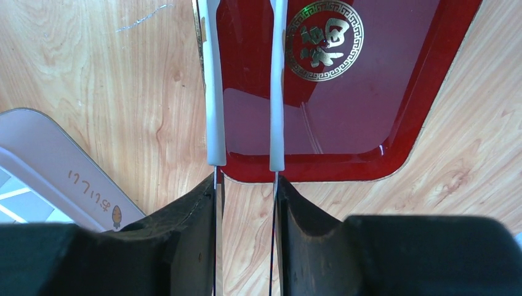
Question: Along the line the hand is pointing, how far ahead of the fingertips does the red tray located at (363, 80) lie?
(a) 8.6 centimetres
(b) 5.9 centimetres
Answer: (a) 8.6 centimetres

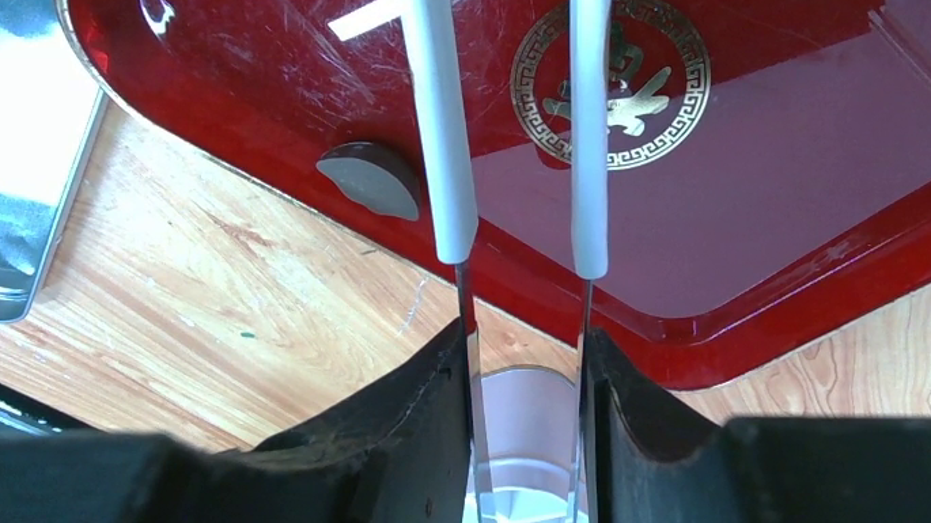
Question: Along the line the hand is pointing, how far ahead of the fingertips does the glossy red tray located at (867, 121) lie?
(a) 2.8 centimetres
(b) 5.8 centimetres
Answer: (b) 5.8 centimetres

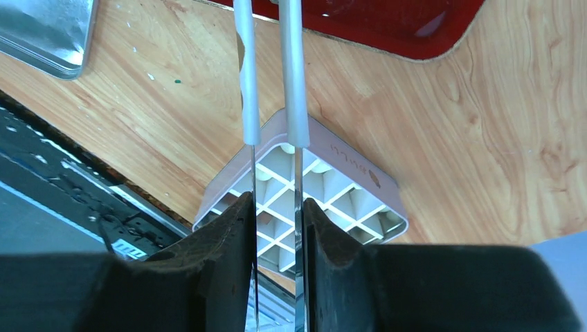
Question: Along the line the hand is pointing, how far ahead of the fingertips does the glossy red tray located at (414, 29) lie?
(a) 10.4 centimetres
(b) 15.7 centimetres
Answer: (b) 15.7 centimetres

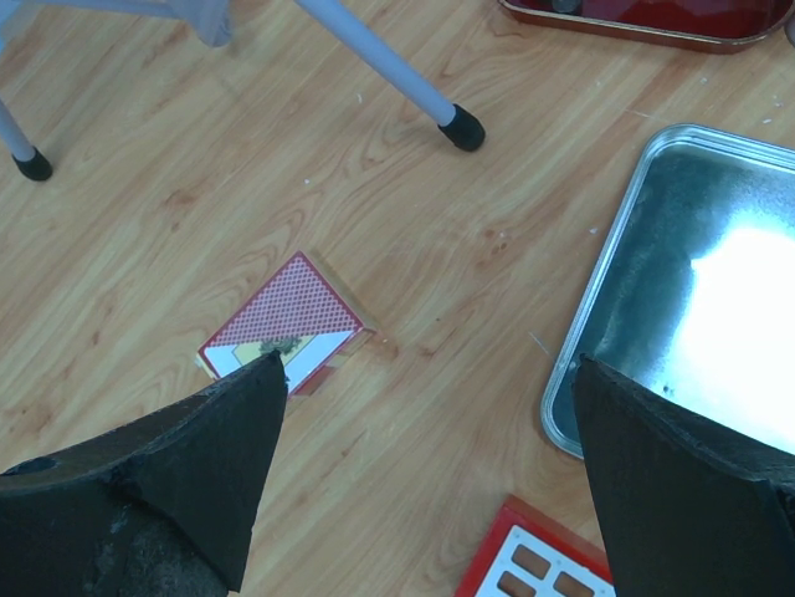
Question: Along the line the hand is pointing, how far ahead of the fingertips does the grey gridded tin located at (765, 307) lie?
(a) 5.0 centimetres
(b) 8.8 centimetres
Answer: (b) 8.8 centimetres

